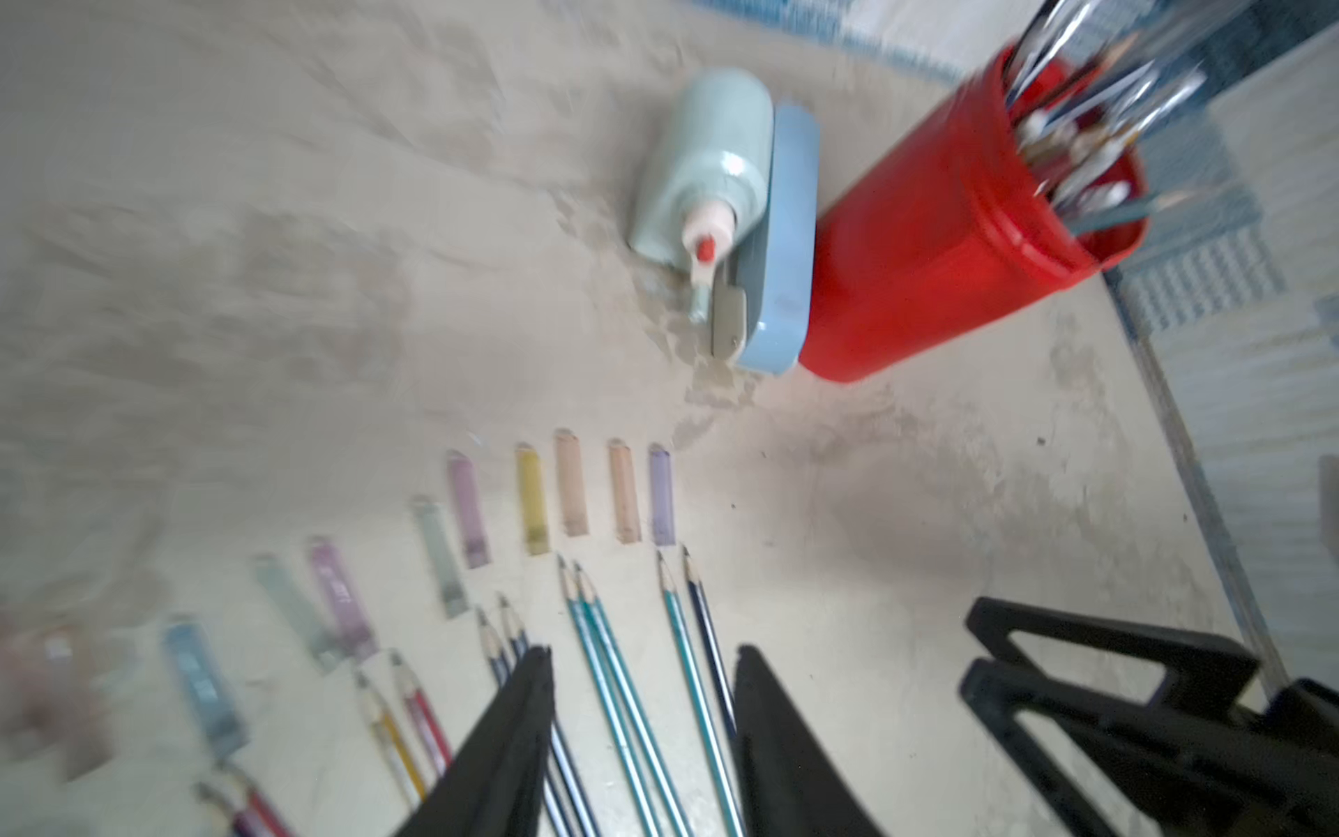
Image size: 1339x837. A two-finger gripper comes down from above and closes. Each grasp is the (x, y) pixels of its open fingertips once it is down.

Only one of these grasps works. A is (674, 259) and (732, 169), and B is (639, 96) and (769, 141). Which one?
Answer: B

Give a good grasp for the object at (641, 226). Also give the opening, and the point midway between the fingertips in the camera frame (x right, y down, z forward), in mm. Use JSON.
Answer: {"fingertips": [[640, 155], [766, 216]], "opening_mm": 77, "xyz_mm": [31, -112, 254]}

